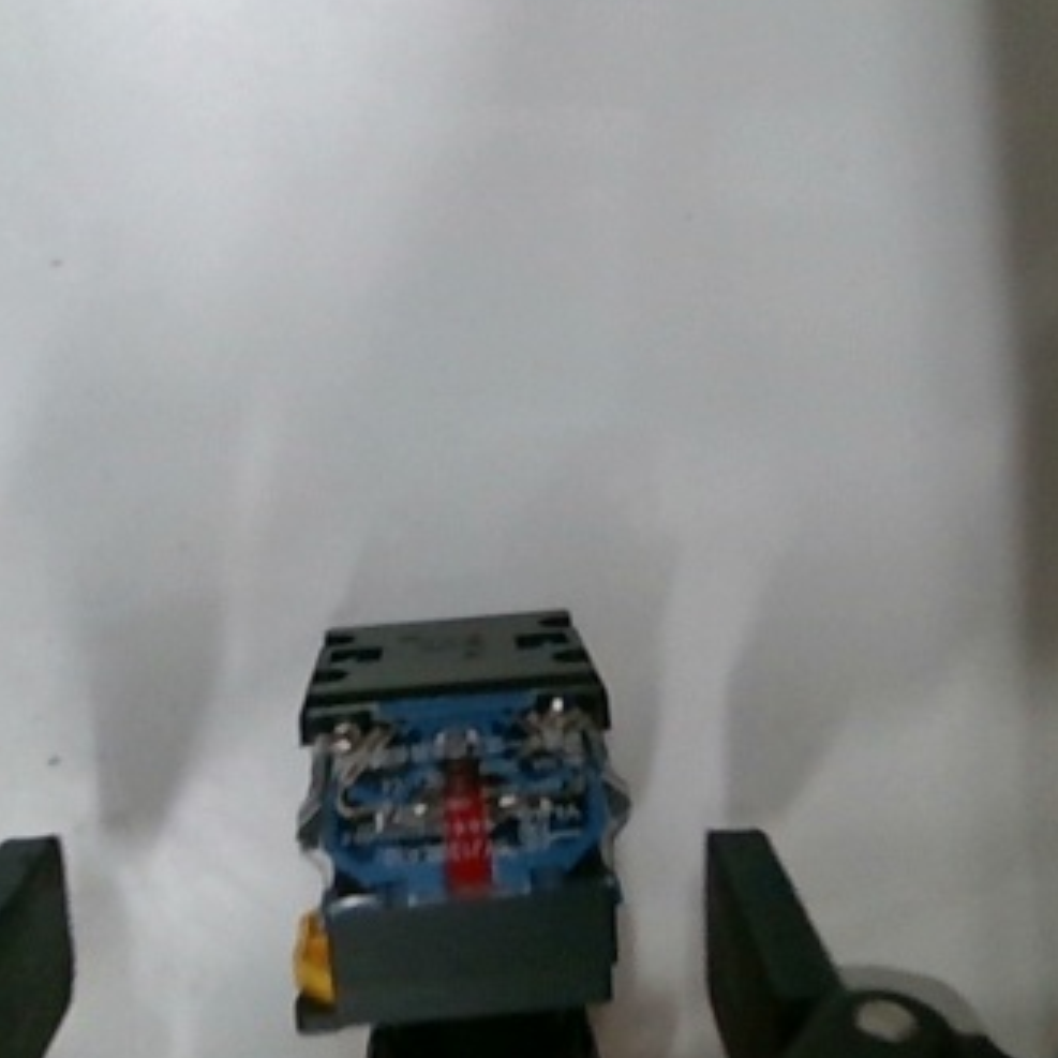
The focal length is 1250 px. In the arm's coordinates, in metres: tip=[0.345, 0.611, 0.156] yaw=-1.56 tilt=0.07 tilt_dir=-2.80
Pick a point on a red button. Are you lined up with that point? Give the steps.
Red button: pixel (461, 847)
Spot straight below the gripper: (385, 869)
Offset right in the image ≈ 0.009 m
Offset up in the image ≈ 0.019 m
Image right, in the arm's axes = (cos(yaw), sin(yaw)) = (cos(-1.56), sin(-1.56)) = (0.011, -1.000)
Image up, in the arm's axes = (-sin(yaw), cos(yaw)) = (1.000, 0.011)
Move = offset right · image right + offset up · image up = 0.009 · (0.011, -1.000) + 0.019 · (1.000, 0.011) = (0.019, -0.009) m
Target = tip + move = (0.345, 0.611) + (0.019, -0.009) = (0.364, 0.602) m
Length of the move = √(0.019² + (-0.009)²) = 0.021 m
Lined up (within 0.02 m)? 0.021 ≥ 0.02, so no
